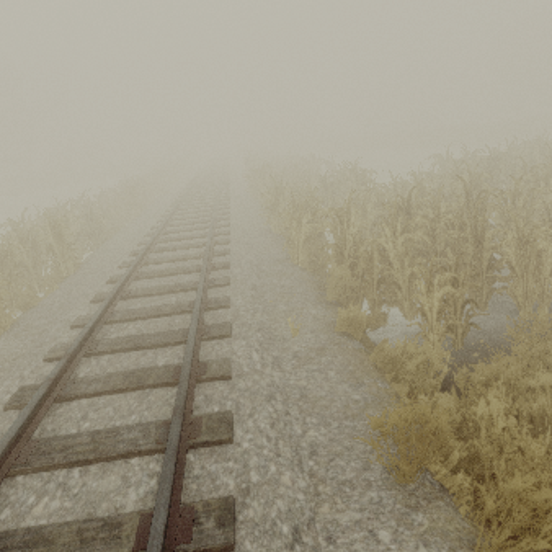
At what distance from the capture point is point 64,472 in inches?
181

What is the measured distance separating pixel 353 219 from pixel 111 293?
470 cm

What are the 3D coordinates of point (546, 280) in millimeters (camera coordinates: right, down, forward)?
(4241, 30, 8325)

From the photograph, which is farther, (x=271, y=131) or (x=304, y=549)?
(x=271, y=131)

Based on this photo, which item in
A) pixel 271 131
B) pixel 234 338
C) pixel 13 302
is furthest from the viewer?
pixel 271 131

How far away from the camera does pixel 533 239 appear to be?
336 inches

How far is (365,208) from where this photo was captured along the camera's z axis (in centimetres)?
1249

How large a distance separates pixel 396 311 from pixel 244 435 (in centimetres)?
525

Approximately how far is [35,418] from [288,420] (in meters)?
2.55

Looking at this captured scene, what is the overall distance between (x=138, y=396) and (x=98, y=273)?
697cm

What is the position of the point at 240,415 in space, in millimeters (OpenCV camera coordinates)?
(-347, 1330, 5198)

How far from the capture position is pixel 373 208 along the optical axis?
43.8 ft

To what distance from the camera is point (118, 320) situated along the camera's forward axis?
26.7 ft

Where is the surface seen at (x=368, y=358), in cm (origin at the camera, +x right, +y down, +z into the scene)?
(119, 104, 690)

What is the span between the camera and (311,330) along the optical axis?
7466 millimetres

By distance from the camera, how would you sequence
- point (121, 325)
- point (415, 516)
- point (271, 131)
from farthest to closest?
point (271, 131) > point (121, 325) > point (415, 516)

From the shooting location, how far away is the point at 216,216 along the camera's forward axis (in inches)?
669

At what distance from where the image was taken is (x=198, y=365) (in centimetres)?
621

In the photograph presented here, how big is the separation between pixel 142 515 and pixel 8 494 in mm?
1324

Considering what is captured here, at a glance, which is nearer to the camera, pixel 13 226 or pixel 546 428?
pixel 546 428

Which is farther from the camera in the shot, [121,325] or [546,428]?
[121,325]
